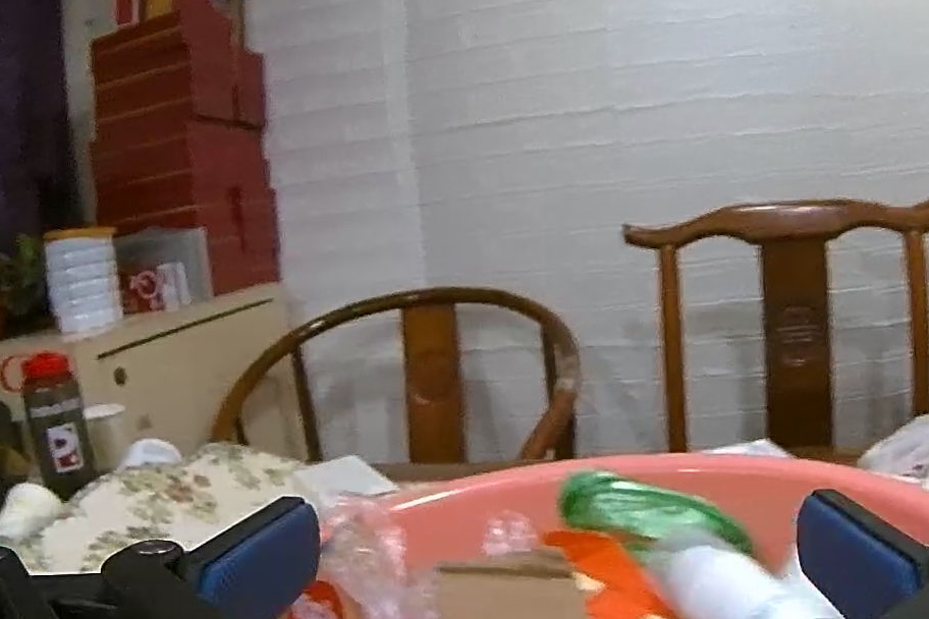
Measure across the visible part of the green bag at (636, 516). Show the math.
True size ≈ 10.6 cm
Edges: (559, 494), (753, 550)
Size in the image = √((753 - 559)² + (550 - 494)²) = 202 px
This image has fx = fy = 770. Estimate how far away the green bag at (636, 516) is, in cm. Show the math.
Depth = focal length · true size / size in the image = 770 · 10.6 / 202 = 40.4 cm
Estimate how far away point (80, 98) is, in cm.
154.3
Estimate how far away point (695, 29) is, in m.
1.421
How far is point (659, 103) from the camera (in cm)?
145.8
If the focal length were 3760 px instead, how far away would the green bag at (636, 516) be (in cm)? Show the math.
Depth = focal length · true size / size in the image = 3760 · 10.6 / 202 = 197.3 cm
